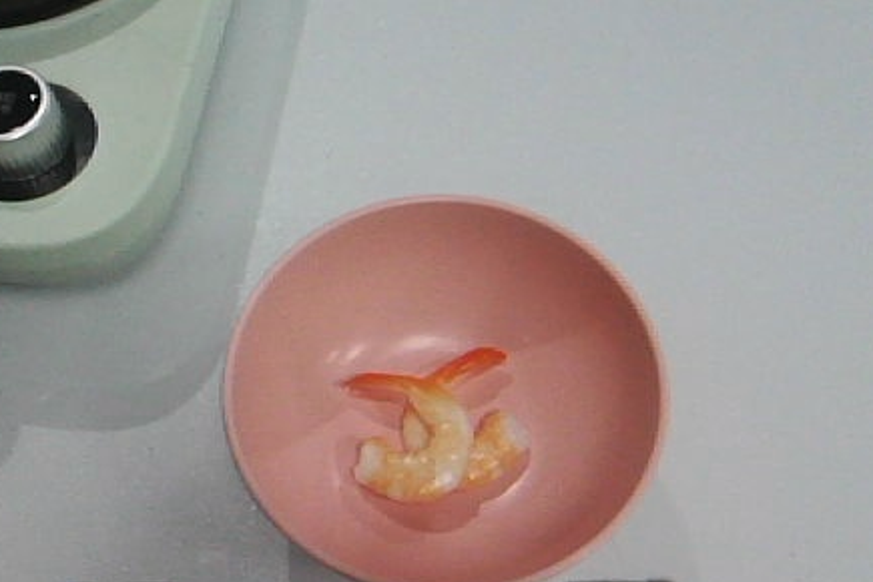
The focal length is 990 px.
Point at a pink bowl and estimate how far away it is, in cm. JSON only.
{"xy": [410, 283], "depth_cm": 34.9}
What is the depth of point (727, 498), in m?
0.343
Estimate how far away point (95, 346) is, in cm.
37.9
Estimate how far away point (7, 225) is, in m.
0.332
